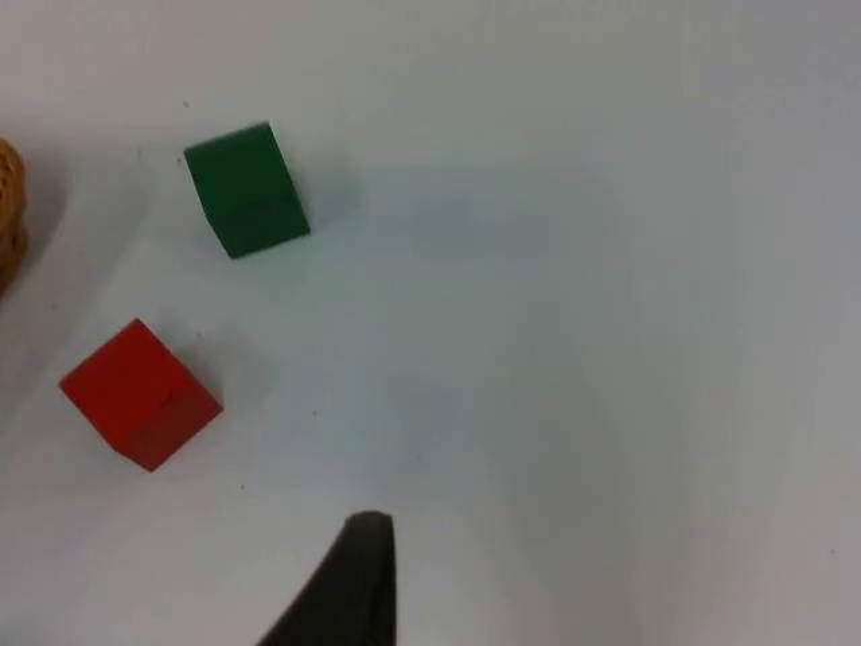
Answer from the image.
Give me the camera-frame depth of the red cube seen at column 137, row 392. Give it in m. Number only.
0.398
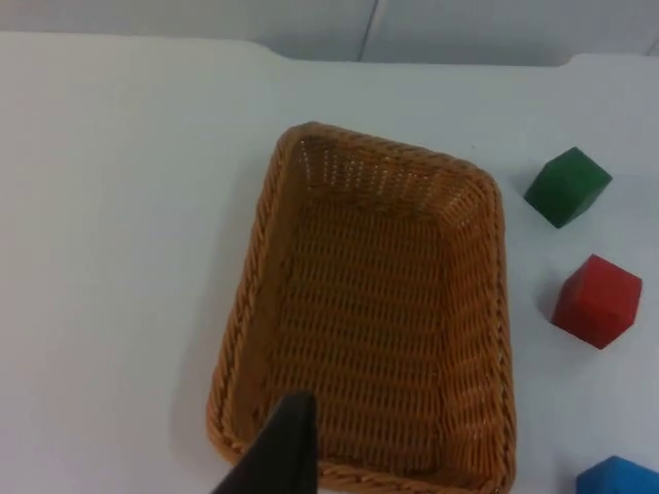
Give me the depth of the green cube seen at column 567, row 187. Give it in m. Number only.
0.590
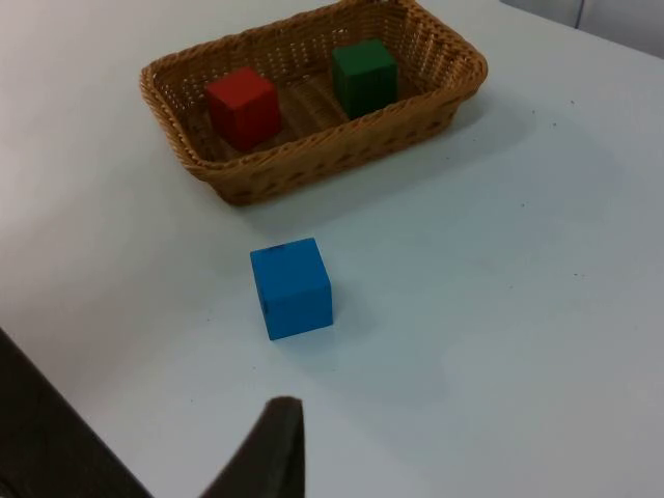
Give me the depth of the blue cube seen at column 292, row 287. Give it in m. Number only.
0.441
